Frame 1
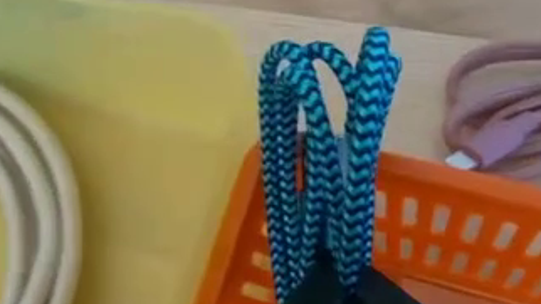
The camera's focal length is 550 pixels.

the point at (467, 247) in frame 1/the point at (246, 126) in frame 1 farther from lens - the point at (246, 126) in frame 1
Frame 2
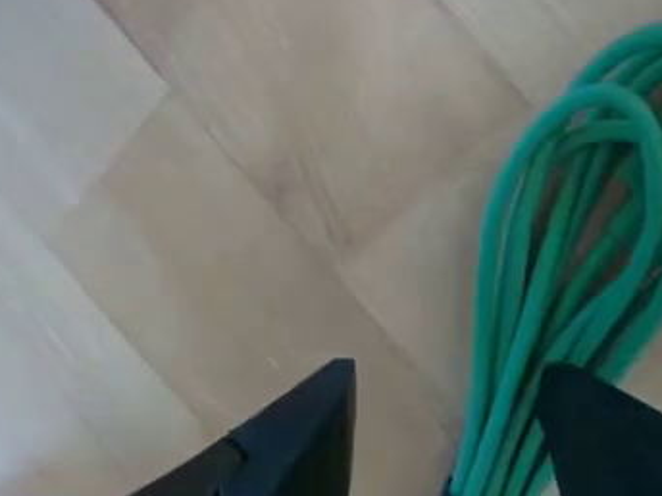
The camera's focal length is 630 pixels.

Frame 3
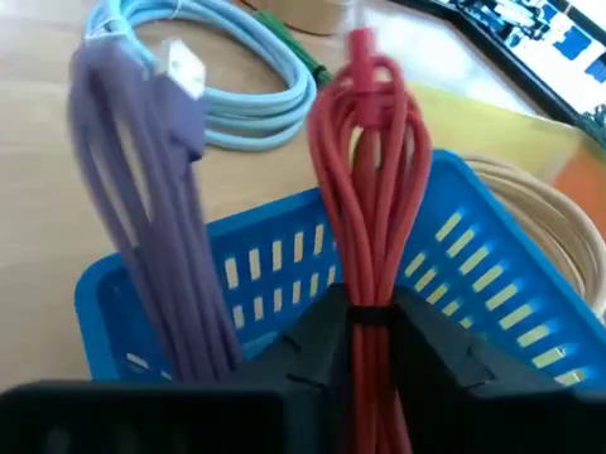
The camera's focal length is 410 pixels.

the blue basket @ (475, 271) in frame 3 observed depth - 0.135 m
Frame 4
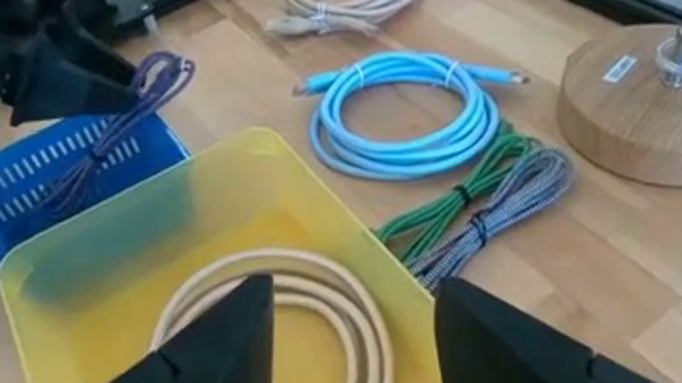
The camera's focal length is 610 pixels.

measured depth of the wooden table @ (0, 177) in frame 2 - 0.119 m
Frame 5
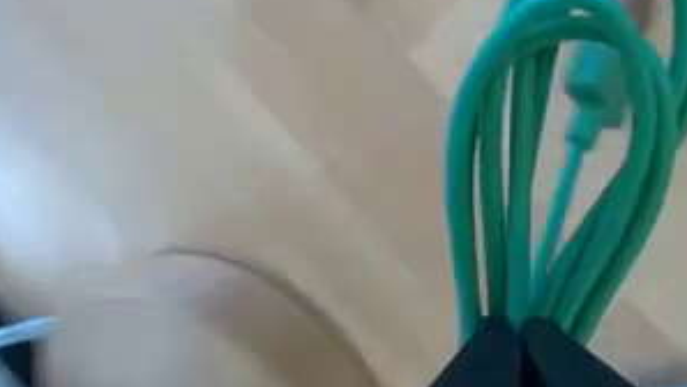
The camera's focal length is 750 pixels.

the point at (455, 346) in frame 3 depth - 0.069 m
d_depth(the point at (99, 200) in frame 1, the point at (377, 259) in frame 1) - 0.043 m
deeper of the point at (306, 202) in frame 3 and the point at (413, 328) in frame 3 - the point at (306, 202) in frame 3
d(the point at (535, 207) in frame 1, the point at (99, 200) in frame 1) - 0.141 m
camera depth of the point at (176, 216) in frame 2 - 0.110 m
